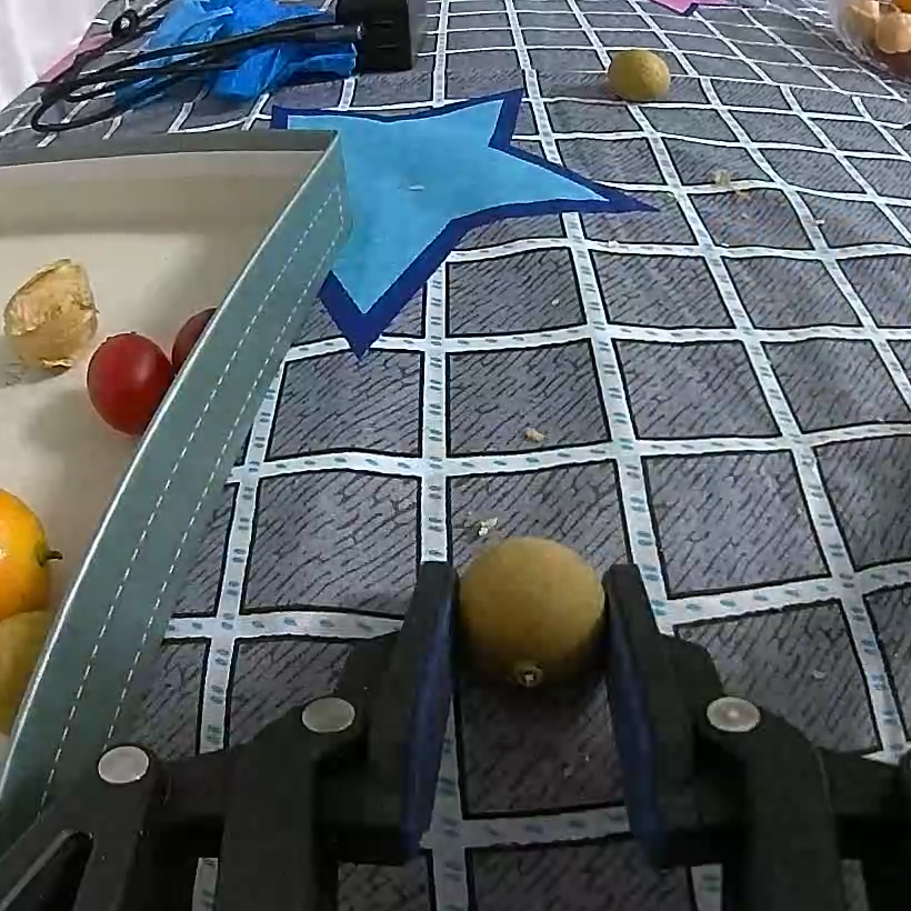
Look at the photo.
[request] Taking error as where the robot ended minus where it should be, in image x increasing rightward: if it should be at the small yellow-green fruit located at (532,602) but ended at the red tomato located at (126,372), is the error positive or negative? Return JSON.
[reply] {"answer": "negative"}
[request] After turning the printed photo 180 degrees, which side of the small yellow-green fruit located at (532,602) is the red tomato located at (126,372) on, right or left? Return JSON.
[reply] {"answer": "right"}
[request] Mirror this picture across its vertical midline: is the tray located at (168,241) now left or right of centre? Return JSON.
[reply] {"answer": "right"}
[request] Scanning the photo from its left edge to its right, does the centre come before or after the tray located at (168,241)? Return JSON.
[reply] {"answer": "after"}
